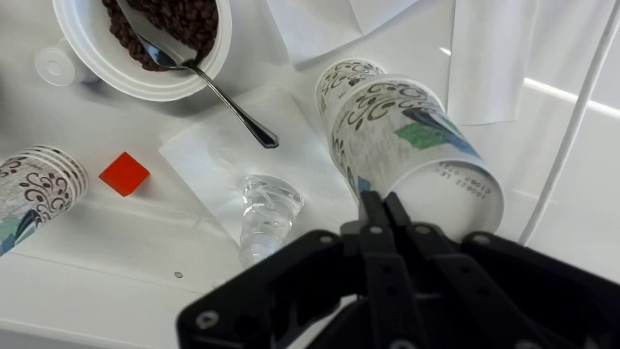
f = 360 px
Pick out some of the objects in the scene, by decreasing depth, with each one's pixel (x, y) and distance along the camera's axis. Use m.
patterned paper cup: [77, 171], 0.449 m
white paper napkin: [214, 156], 0.439 m
red cube: [125, 174], 0.438 m
white paper napkin: [491, 40], 0.370 m
silver metal spoon: [152, 41], 0.367 m
white bowl: [85, 24], 0.334 m
patterned paper cup: [390, 133], 0.185 m

